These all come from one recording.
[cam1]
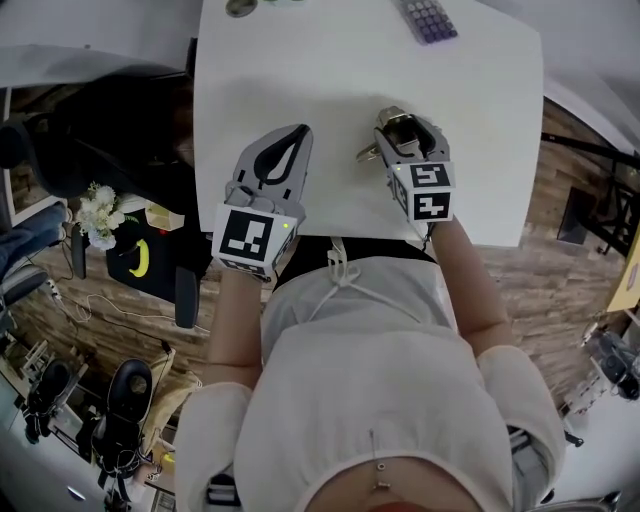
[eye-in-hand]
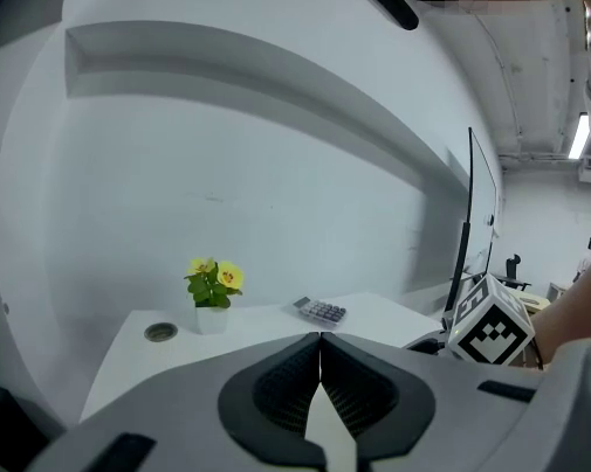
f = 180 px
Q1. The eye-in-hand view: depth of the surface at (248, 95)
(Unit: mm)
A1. Its depth is about 490 mm.

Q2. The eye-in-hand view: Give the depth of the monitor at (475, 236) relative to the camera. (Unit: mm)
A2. About 765 mm from the camera.

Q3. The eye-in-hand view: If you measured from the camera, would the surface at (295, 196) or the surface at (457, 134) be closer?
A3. It looks like the surface at (295, 196) is nearer.

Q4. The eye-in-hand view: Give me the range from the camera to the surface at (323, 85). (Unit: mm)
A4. Looks like 492 mm.

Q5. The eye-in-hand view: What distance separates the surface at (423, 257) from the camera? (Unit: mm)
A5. Somewhere near 1037 mm.

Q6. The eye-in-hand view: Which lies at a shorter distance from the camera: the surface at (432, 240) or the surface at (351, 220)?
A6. Pretty sure it's the surface at (351, 220).

